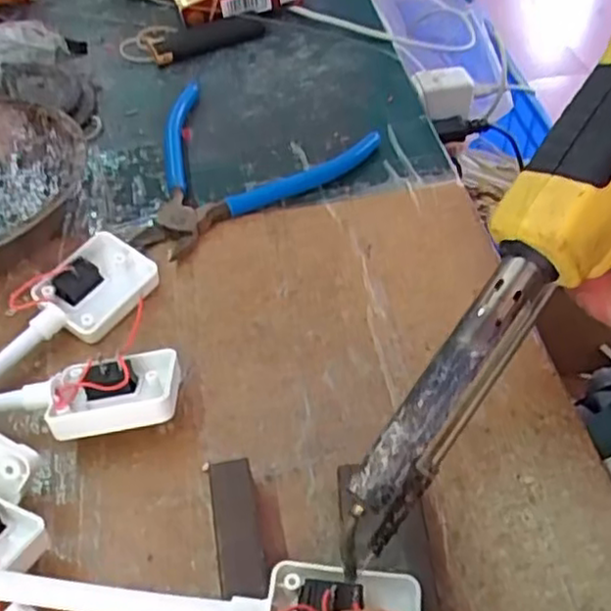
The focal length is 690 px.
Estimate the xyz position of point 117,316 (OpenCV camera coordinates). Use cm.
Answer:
(-8.5, 0.5, 32.1)

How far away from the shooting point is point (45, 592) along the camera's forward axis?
20.7 centimetres

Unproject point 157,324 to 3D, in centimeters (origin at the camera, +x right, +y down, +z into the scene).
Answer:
(-6.8, 0.9, 32.5)

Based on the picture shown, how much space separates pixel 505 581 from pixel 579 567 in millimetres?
27

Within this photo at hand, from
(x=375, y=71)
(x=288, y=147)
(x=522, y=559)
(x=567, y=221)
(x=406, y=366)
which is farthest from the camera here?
(x=375, y=71)

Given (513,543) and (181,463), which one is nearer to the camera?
(513,543)

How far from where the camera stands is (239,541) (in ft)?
0.769

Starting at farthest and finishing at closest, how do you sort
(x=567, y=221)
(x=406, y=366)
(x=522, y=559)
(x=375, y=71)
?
(x=375, y=71), (x=406, y=366), (x=522, y=559), (x=567, y=221)

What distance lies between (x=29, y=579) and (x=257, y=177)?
0.246 meters

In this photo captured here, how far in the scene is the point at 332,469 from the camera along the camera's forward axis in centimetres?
27.1

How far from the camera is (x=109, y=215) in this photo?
0.379m

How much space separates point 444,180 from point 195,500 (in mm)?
224

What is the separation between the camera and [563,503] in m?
0.255

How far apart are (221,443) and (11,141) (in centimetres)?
22.1

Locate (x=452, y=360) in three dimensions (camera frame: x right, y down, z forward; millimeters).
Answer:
(42, 16, 193)

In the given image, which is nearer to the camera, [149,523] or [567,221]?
[567,221]

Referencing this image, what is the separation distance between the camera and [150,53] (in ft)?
1.588

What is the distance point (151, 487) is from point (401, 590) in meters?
0.105

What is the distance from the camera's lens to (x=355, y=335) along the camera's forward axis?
1.033 ft

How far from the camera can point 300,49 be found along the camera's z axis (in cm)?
48.6

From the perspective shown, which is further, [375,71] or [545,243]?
[375,71]

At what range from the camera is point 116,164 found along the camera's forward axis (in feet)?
1.346

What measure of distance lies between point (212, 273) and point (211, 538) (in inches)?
5.35
